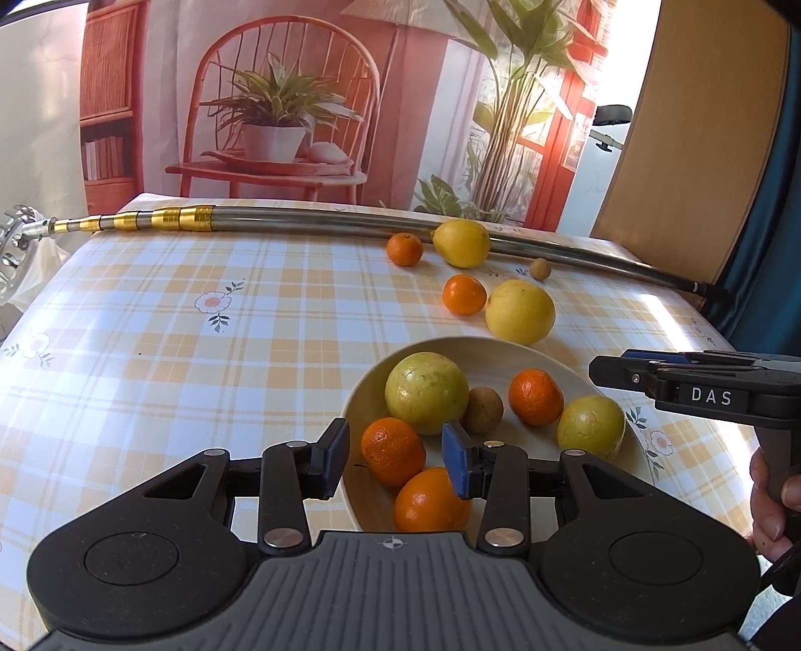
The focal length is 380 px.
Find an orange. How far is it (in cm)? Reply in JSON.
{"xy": [393, 450], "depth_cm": 17.0}
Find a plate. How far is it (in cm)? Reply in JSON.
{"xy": [490, 362], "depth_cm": 26.5}
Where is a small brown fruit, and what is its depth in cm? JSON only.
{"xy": [482, 416], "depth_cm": 21.2}
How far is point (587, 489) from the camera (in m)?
0.072
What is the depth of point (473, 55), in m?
0.608
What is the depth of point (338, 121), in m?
0.690
